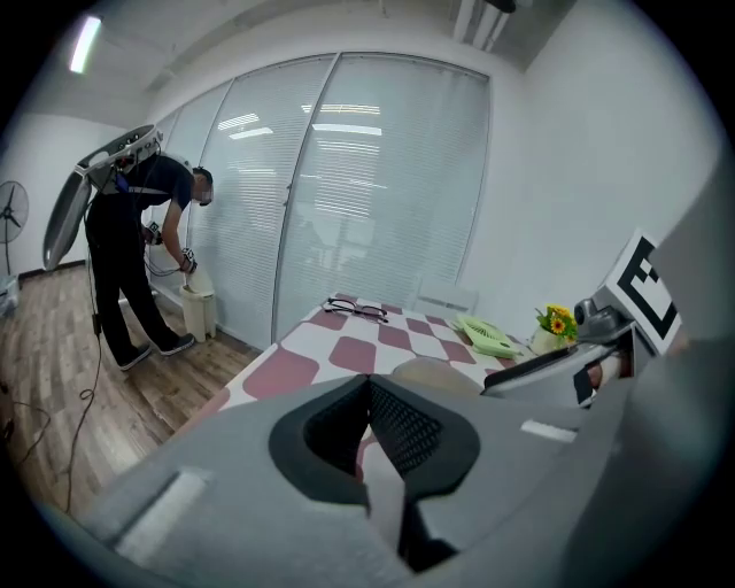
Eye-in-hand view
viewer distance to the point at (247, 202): 96.2 cm
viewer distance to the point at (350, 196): 88.5 cm
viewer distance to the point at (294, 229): 96.9 cm
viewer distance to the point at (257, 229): 99.3 cm
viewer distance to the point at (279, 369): 18.1 cm
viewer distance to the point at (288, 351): 21.4 cm
